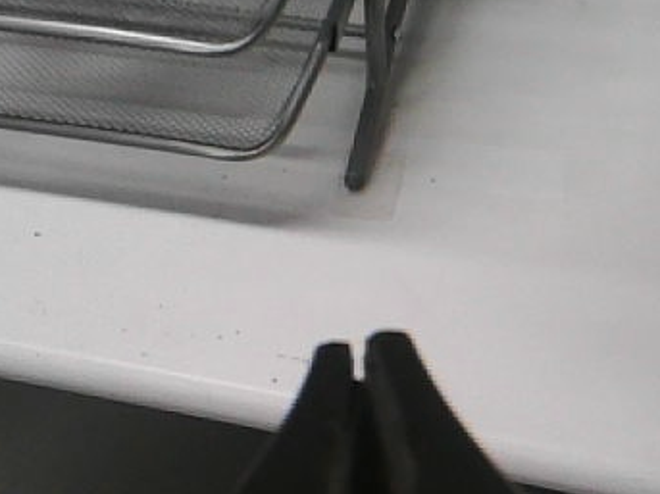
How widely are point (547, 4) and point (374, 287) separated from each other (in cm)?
20.5

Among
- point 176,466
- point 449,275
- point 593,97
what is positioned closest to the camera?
point 449,275

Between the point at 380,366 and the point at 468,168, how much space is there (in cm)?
35.3

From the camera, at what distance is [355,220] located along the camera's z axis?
438mm

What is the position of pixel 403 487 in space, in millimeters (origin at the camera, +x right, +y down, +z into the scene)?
(6, 20, 82)

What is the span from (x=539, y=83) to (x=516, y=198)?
0.077 m

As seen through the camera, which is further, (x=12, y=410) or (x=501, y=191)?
(x=12, y=410)

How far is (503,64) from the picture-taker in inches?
19.18

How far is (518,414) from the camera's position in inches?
14.80

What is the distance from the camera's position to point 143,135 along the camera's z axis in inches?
16.41

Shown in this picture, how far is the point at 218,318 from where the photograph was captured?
1.361 feet

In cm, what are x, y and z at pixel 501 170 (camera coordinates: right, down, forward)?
(8.1, -3.6, 44.6)

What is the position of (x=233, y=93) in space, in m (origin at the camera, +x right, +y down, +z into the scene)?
(-0.050, -0.079, 0.485)

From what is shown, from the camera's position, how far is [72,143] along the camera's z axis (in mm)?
486

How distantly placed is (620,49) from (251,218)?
0.698 feet

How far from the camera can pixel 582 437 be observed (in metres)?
0.368

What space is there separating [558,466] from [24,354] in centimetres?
22.5

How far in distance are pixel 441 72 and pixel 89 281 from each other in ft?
0.672

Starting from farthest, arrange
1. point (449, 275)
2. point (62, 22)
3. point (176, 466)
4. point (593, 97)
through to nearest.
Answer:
point (176, 466)
point (593, 97)
point (449, 275)
point (62, 22)

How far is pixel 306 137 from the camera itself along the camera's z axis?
470 mm

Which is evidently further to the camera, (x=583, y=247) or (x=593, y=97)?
(x=593, y=97)

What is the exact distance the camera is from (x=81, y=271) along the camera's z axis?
0.436m

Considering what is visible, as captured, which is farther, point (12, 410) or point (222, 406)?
point (12, 410)
